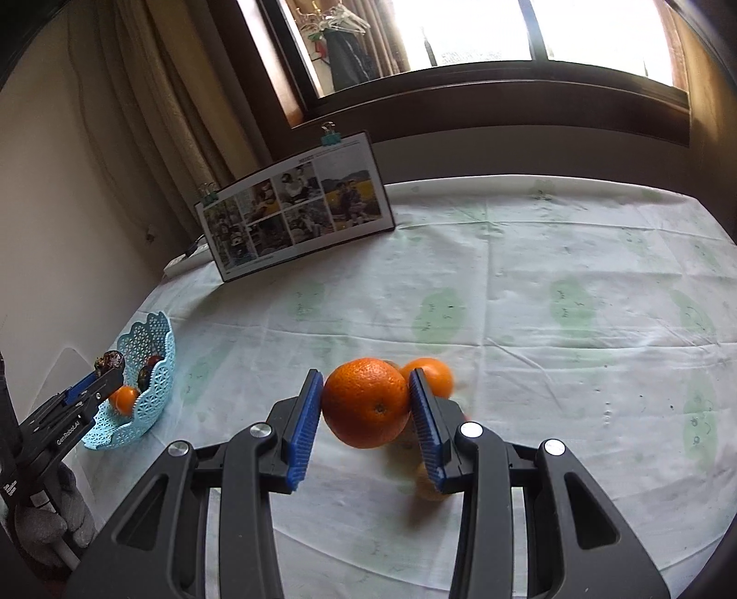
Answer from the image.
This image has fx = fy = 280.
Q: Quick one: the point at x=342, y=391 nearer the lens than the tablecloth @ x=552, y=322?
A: yes
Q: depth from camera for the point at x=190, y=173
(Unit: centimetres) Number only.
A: 71.4
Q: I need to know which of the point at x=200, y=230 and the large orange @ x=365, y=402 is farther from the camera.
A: point at x=200, y=230
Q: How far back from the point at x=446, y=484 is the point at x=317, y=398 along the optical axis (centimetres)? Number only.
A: 4.4
